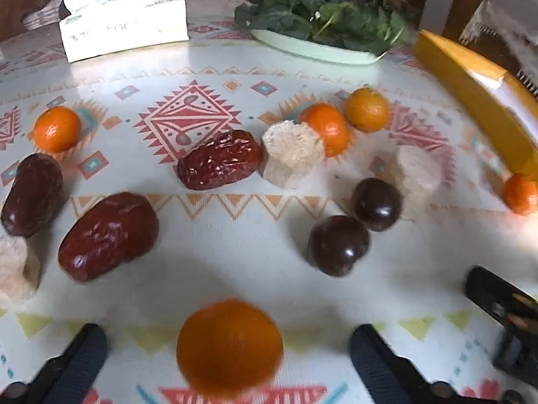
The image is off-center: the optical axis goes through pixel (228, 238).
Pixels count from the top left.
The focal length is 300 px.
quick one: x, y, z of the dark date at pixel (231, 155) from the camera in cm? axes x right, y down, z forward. (0.1, -4.0, 13.7)
